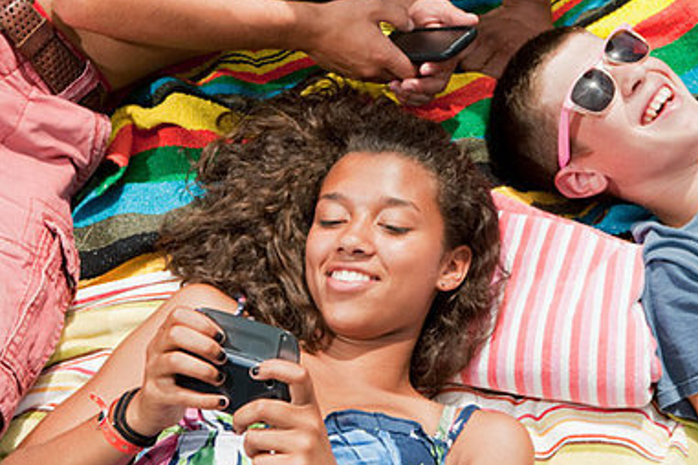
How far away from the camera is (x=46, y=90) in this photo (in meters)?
3.16

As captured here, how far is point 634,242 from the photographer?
3.40 metres

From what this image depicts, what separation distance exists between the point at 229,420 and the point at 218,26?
113 cm

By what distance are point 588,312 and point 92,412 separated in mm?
1348

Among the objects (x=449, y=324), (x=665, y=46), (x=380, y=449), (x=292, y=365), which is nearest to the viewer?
(x=292, y=365)

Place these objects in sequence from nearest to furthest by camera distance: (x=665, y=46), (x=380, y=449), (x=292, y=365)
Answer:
(x=292, y=365) < (x=380, y=449) < (x=665, y=46)

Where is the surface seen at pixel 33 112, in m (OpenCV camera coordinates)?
(-0.88, -0.34, 3.10)

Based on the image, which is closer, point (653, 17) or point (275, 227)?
point (275, 227)

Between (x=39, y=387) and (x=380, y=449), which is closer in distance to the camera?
(x=380, y=449)

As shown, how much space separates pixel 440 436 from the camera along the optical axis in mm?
2660

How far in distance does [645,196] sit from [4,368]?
1873mm

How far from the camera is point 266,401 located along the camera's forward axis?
207 centimetres

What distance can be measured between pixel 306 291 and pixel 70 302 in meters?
0.73

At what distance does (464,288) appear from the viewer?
3002 millimetres

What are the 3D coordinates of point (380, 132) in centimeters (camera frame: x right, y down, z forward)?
(9, -27, 302)

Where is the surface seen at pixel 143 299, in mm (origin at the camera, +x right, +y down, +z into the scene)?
(-583, 189, 3168)

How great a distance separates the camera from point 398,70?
328cm

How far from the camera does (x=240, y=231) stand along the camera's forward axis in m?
3.11

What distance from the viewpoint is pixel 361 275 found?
2683mm

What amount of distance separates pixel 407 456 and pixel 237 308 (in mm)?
634

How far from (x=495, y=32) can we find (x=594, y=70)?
0.68m

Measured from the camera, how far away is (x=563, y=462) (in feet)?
9.65

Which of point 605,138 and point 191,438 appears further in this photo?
point 605,138
